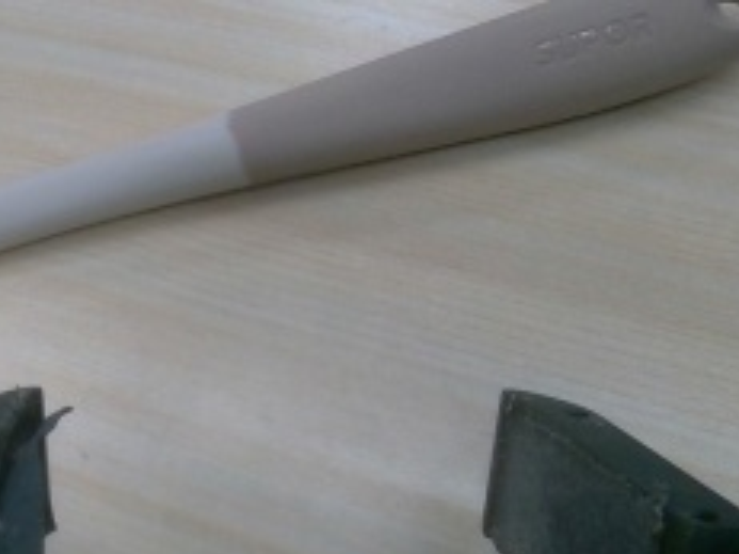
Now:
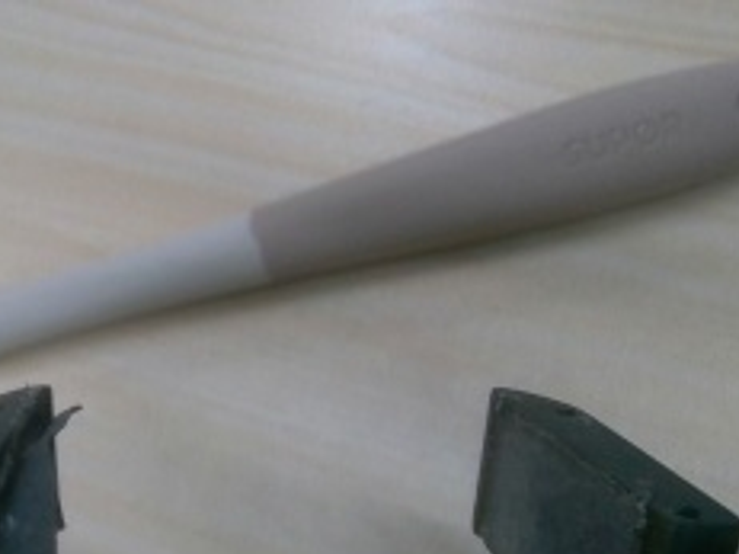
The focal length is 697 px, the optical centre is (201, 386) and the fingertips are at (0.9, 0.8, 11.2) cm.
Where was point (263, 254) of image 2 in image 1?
[242, 155]
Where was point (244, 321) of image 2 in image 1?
[224, 224]
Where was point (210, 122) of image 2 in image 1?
[183, 37]
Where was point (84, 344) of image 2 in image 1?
[63, 246]
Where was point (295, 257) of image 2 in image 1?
[273, 159]
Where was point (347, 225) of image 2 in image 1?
[323, 121]
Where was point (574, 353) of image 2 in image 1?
[546, 250]
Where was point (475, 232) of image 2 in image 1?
[446, 127]
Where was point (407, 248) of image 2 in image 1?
[382, 145]
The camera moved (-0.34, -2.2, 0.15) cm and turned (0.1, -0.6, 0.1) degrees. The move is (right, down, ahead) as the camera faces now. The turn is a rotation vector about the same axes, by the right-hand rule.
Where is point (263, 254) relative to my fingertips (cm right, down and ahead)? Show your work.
Match in image 1: (242, 155)
Lens distortion: small
Without the rotation = (242, 155) rotated by (-0.1, 0.6, -0.1) degrees = (249, 156)
Parallax in y = 156 − 254 = -98 px
Pixels from centre = 156 − 386 = -230 px
Depth = (focal length × move down − pixels from centre × move ahead) ÷ parallax = (697 × (-2.2) − (-230) × 0.15) ÷ (-98) = (-1533.4 − (-34.5)) ÷ (-98) = -1498.9 ÷ (-98) = 15.3 cm
Right of the camera = (x − centre x) × depth ÷ focal length = (263 − 201) × 15.3 ÷ 697 = 1.4 cm
Down from the camera = (y − centre y) × depth ÷ focal length = (254 − 386) × 15.3 ÷ 697 = -2.9 cm
From the fingertips = (right, down, depth) − fingertips = (1.4, -2.9, 15.3) − (0.9, 0.8, 11.2) = (0.5, -3.7, 4.1) cm
If I closed now, would that point be between the fingertips? no
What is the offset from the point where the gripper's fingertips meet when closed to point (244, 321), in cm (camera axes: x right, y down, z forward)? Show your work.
Match in image 1: (224, 224)
Lens distortion: small
Without the rotation = (224, 224) rotated by (-0.1, 0.6, -0.1) degrees = (231, 225)
Parallax in y = 225 − 321 = -96 px
Pixels from centre = 225 − 386 = -161 px
Depth = (focal length × move down − pixels from centre × move ahead) ÷ parallax = (697 × (-2.2) − (-161) × 0.15) ÷ (-96) = (-1533.4 − (-24.15)) ÷ (-96) = -1509.25 ÷ (-96) = 15.7 cm
Right of the camera = (x − centre x) × depth ÷ focal length = (244 − 201) × 15.7 ÷ 697 = 1.0 cm
Down from the camera = (y − centre y) × depth ÷ focal length = (321 − 386) × 15.7 ÷ 697 = -1.5 cm
From the fingertips = (right, down, depth) − fingertips = (1.0, -1.5, 15.7) − (0.9, 0.8, 11.2) = (0.1, -2.3, 4.5) cm
If I closed now, would that point be between the fingertips? no
